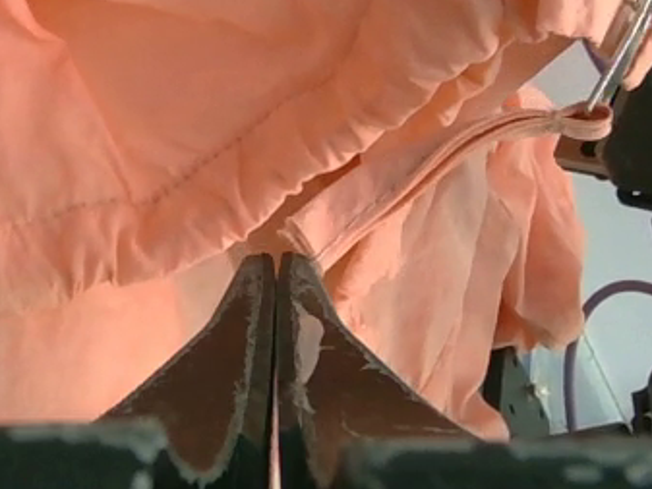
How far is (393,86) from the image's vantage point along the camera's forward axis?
0.148 meters

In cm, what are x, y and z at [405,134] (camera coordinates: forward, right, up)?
(17.0, 1.6, 2.3)

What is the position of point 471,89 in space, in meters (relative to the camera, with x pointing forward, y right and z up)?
(0.157, 0.027, 0.029)

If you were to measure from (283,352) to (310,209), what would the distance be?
73 millimetres

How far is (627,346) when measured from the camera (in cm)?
72.9

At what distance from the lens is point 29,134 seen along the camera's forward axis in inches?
7.29

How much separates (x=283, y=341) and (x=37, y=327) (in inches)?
3.82

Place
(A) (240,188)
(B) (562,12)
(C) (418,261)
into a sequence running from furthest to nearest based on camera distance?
(C) (418,261)
(A) (240,188)
(B) (562,12)

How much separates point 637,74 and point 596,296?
0.585m

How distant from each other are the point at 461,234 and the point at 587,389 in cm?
33.9

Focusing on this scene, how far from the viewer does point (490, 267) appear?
42.6 cm

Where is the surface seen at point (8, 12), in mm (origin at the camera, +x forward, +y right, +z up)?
(184, -73, 53)

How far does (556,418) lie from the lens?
581mm

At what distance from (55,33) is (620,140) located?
0.441 feet

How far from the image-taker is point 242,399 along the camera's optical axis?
0.087 m

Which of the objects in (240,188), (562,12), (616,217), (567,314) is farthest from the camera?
(616,217)

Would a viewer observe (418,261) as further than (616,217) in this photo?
No

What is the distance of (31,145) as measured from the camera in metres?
0.185

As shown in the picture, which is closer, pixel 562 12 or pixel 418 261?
pixel 562 12

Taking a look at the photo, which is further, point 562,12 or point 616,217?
point 616,217

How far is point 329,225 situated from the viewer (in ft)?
0.565

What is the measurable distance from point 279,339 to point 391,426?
0.030m

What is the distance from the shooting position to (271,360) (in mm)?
100
